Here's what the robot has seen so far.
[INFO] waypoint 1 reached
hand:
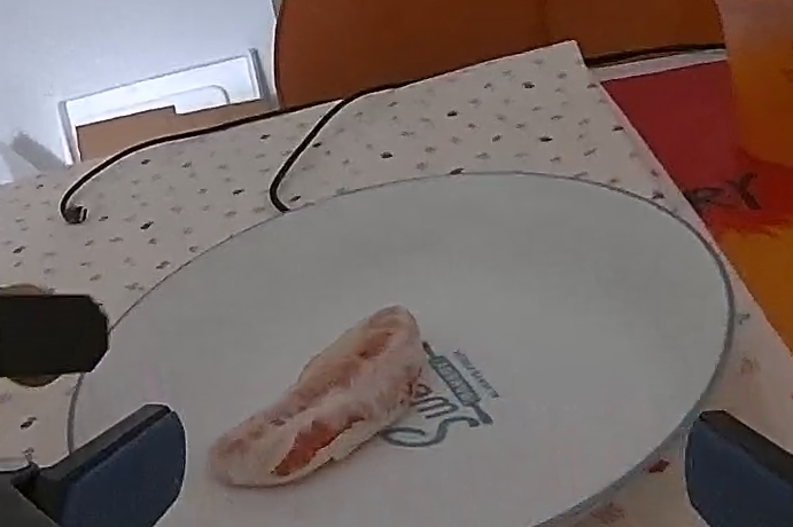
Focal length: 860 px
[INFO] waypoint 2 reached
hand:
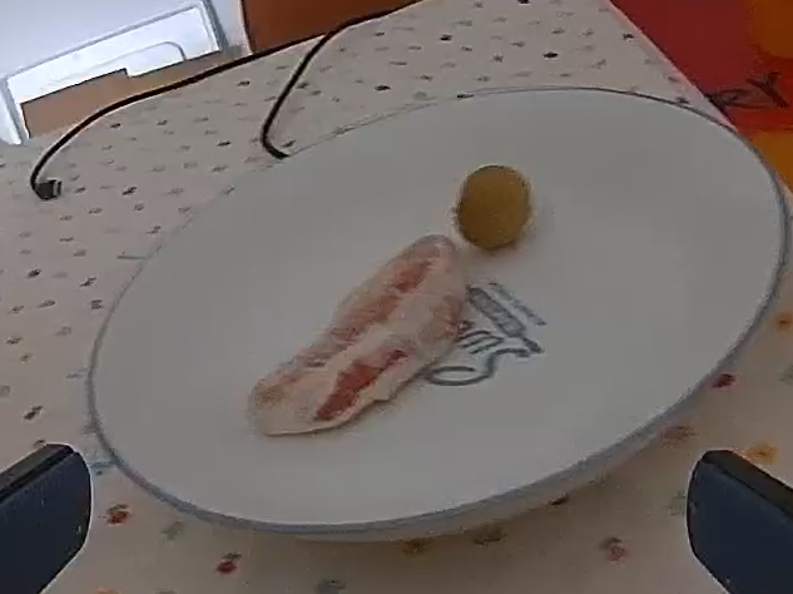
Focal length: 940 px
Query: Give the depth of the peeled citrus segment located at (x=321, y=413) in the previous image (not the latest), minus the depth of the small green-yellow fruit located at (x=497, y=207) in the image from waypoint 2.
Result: -5.9 centimeters.
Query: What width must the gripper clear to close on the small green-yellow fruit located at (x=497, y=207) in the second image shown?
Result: 2.7 centimeters.
